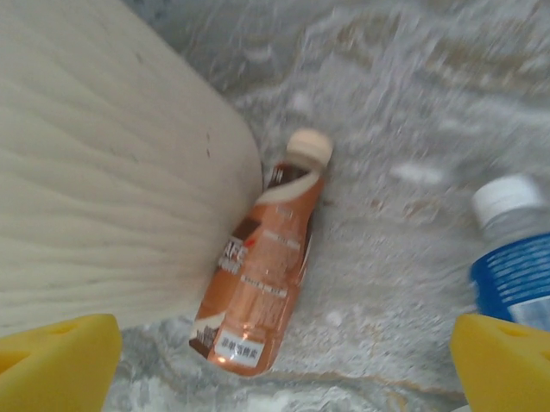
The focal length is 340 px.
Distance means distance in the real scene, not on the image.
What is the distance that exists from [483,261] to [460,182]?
0.238ft

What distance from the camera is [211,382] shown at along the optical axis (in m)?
0.267

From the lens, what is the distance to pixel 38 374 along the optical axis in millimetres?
65

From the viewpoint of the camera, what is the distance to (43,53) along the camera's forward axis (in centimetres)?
11.5

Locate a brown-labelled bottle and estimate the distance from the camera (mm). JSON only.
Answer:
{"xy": [262, 284], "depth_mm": 207}

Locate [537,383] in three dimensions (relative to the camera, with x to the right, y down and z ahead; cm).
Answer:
(4.9, 3.3, 6.2)

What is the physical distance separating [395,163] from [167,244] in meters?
0.159

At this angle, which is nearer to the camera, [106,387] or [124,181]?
[106,387]

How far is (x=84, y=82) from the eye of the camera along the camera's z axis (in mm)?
128

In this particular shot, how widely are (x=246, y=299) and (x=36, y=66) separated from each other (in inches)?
6.00

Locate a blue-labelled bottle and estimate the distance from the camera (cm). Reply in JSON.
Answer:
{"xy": [517, 267], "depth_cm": 14.4}

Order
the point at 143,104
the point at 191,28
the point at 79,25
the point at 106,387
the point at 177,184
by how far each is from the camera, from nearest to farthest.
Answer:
1. the point at 106,387
2. the point at 79,25
3. the point at 143,104
4. the point at 177,184
5. the point at 191,28

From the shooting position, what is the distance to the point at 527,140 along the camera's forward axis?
20.1 cm

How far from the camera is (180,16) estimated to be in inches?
14.64

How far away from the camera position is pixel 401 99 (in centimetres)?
24.1

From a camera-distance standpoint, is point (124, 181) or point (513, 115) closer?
point (124, 181)

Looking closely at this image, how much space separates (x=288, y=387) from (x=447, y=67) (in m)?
0.250

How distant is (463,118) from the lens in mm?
220

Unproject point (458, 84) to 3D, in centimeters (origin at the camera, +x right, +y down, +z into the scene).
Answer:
(12.4, -8.3, 22.5)

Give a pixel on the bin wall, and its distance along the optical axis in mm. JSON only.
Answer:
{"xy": [103, 189], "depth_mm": 139}
